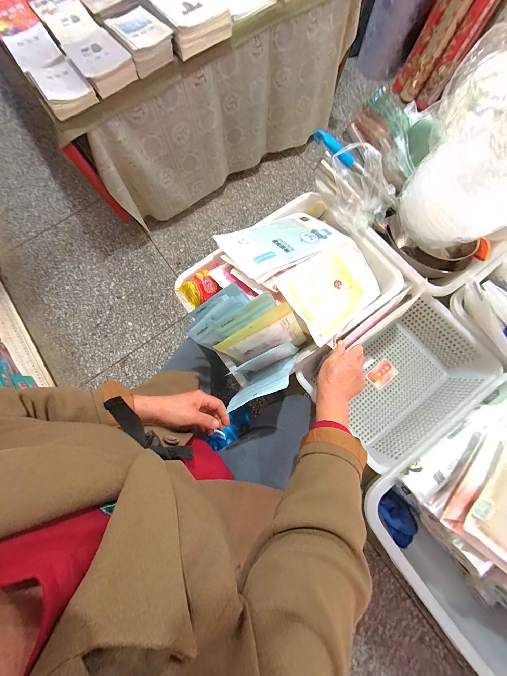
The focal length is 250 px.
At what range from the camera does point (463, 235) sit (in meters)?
0.525

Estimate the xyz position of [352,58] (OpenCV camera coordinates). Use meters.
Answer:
(0.630, -1.782, 1.668)

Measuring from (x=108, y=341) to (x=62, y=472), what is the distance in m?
1.121

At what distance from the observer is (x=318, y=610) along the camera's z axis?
0.207 m

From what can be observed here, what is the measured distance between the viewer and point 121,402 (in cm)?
33.0

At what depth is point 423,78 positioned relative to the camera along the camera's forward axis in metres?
1.482

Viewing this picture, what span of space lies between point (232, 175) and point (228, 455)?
1.410 m

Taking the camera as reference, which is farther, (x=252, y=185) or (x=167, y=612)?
(x=252, y=185)

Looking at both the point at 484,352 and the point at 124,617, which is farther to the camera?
the point at 484,352

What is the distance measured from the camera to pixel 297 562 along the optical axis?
0.794ft

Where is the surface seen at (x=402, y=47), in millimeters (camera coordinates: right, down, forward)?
(875, -1710, 1545)

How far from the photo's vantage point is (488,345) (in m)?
0.567

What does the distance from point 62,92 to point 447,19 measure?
1852 millimetres

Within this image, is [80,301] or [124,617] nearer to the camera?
[124,617]

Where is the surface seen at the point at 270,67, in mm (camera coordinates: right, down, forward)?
(67, -1092, 1051)

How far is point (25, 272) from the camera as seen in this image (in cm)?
127.1

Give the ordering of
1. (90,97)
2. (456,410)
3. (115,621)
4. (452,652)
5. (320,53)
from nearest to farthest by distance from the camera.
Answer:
(115,621) < (456,410) < (90,97) < (452,652) < (320,53)

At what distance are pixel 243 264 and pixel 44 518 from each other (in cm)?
48.3

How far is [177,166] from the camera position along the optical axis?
1108mm

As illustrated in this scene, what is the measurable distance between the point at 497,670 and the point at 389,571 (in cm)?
58.7

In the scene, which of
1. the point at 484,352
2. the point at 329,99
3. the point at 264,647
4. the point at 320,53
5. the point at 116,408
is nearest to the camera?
the point at 264,647

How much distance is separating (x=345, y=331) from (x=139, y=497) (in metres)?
0.481

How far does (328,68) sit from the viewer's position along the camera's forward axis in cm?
120.6
